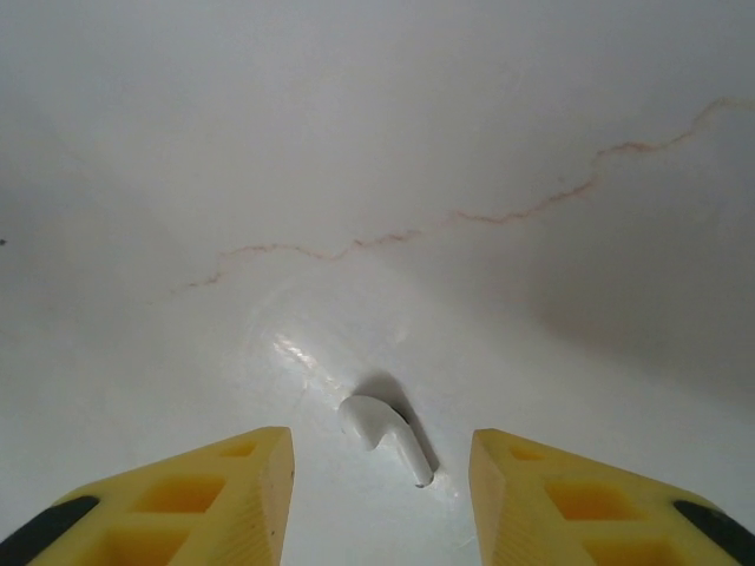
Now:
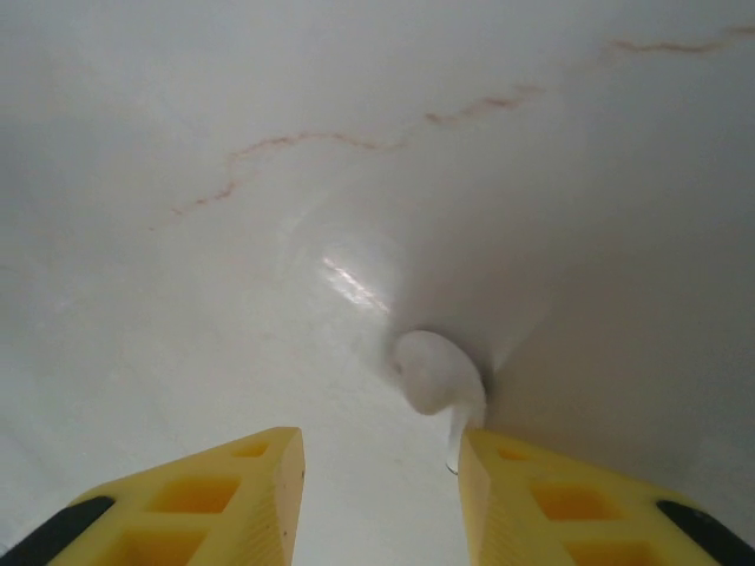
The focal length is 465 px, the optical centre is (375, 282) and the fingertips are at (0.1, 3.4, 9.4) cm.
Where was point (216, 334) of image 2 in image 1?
[192, 386]
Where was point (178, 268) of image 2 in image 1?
[167, 333]
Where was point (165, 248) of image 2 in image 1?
[159, 318]
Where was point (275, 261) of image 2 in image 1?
[247, 331]
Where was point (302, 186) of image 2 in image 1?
[271, 280]
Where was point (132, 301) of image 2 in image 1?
[122, 359]
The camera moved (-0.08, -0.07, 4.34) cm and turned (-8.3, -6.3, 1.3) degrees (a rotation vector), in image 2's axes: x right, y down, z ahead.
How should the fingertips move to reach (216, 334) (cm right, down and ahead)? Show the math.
Same point in image 1: (192, 386)
Lens distortion: small
Corrected for the turn = (192, 386) rotated by (8.3, 6.3, -1.3) degrees = (254, 318)
Parallax in x = 254 - 216 = 38 px
Pixels from centre = 254 - 375 = -121 px
Depth = (focal length · move right - pixels from centre · move ahead) / parallax = (465 · (-0.08) - (-121) · 4.34) / 38 = (-37.2 - (-525.14)) / 38 = 487.94 / 38 = 12.8 cm
Right of the camera = (x - centre x) · depth / focal length = (216 - 375) · 12.8 / 465 = -4.4 cm
Down from the camera = (y - centre y) · depth / focal length = (334 - 282) · 12.8 / 465 = 1.4 cm
From the fingertips = (right, down, depth) - fingertips = (-4.4, 1.4, 12.8) - (0.1, 3.4, 9.4) = (-4.5, -2.0, 3.4) cm
Between the fingers? no
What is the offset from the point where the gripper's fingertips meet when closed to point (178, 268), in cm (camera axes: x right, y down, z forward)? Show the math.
Same point in image 1: (167, 333)
Lens distortion: small
Corrected for the turn = (167, 333) rotated by (8.3, 6.3, -1.3) degrees = (227, 269)
Parallax in x = 227 - 178 = 49 px
Pixels from centre = 227 - 375 = -148 px
Depth = (focal length · move right - pixels from centre · move ahead) / parallax = (465 · (-0.08) - (-148) · 4.34) / 49 = (-37.2 - (-642.32)) / 49 = 605.12 / 49 = 12.3 cm
Right of the camera = (x - centre x) · depth / focal length = (178 - 375) · 12.3 / 465 = -5.2 cm
Down from the camera = (y - centre y) · depth / focal length = (268 - 282) · 12.3 / 465 = -0.4 cm
From the fingertips = (right, down, depth) - fingertips = (-5.2, -0.4, 12.3) - (0.1, 3.4, 9.4) = (-5.3, -3.8, 2.9) cm
Between the fingers? no
